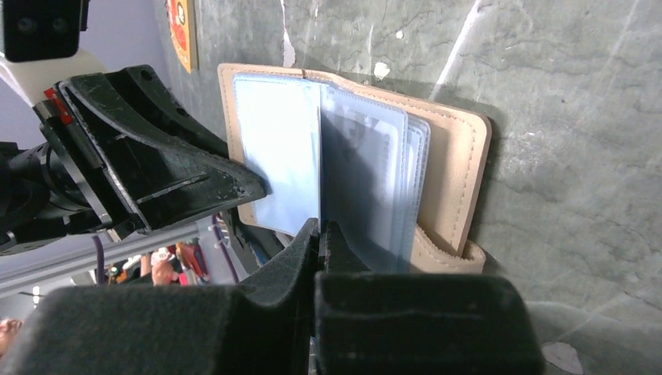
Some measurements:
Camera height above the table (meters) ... 0.09
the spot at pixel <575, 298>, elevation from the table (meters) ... 0.00
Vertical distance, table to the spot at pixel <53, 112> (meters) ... 0.12
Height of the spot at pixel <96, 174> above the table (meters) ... 0.11
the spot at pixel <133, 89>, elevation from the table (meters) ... 0.08
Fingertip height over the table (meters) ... 0.02
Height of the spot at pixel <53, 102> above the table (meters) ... 0.12
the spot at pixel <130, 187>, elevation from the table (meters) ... 0.09
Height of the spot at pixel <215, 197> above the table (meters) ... 0.05
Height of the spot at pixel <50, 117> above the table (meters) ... 0.12
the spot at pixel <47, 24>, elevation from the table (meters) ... 0.11
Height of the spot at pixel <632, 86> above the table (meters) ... 0.00
